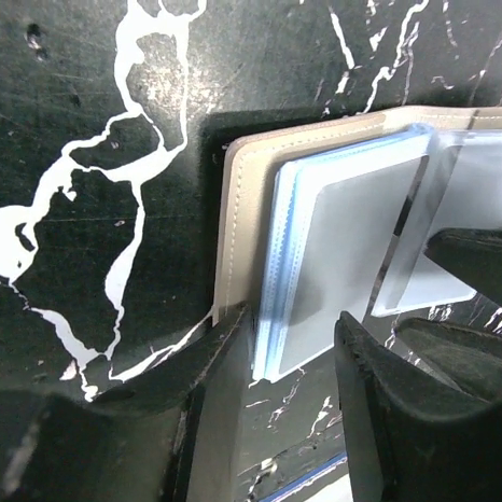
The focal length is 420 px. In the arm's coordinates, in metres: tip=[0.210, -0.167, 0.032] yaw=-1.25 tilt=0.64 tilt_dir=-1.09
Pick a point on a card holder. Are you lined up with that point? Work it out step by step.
Card holder: pixel (339, 198)
Spot straight below the gripper: (291, 315)
Offset right in the image: about 0.016 m
Offset up in the image: about 0.044 m
Image right, in the arm's axes = (cos(yaw), sin(yaw)) = (cos(-1.25), sin(-1.25)) = (0.315, -0.949)
Image up, in the arm's axes = (-sin(yaw), cos(yaw)) = (0.949, 0.315)
Move = offset right * image right + offset up * image up = 0.016 * (0.315, -0.949) + 0.044 * (0.949, 0.315) = (0.047, -0.001) m
New position = tip + move = (0.210, -0.167) + (0.047, -0.001) = (0.257, -0.168) m
Distance to move = sqrt(0.047^2 + (-0.001)^2) = 0.047 m
Lined up (within 0.02 m)? 0.047 >= 0.02, so no
